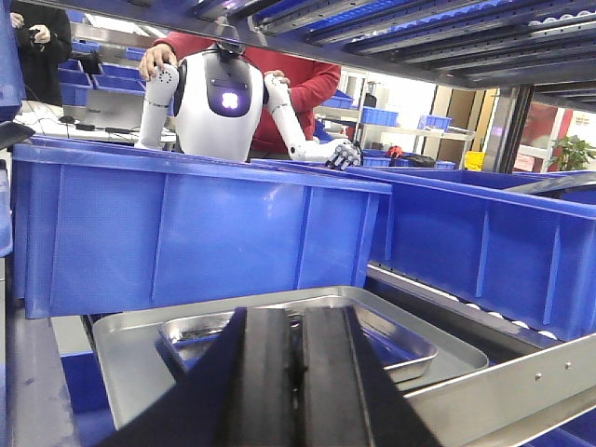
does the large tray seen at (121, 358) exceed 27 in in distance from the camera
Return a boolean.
False
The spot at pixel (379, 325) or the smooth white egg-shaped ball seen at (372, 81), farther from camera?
I don't see a smooth white egg-shaped ball.
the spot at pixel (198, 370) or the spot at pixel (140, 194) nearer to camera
Going with the spot at pixel (198, 370).
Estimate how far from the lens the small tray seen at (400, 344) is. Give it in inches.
About 21.9 in.
